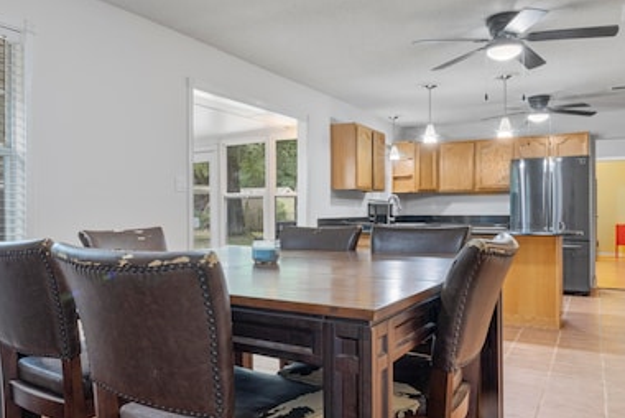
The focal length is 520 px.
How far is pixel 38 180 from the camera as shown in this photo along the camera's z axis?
267cm

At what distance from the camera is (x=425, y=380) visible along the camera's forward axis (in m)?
1.58

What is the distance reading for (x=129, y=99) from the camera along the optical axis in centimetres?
325

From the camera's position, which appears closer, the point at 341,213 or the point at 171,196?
the point at 171,196

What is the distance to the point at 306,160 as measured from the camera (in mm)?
5448

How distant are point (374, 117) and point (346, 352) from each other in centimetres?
628

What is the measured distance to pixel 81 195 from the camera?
292 cm

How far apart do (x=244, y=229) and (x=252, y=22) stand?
354cm

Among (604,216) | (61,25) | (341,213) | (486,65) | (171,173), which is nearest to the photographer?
(61,25)

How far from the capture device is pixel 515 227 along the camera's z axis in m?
6.98

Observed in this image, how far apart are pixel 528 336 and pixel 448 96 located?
2751 mm

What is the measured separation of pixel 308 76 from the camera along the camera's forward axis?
5.00 meters

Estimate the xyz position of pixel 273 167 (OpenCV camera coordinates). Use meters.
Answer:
(-0.50, -0.51, 6.40)

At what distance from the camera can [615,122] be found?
7.06m

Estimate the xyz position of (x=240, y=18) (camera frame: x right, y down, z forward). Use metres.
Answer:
(-0.49, -1.27, 3.47)

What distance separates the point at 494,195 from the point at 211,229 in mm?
4014

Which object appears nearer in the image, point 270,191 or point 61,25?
point 61,25

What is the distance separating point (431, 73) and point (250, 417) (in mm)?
4346

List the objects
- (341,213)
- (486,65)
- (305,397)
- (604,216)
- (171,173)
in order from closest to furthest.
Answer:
(305,397)
(171,173)
(486,65)
(341,213)
(604,216)

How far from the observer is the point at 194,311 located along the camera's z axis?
3.08ft

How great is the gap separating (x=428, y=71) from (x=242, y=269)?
3.65 m

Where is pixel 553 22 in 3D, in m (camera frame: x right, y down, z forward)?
(1.60, -1.25, 3.72)
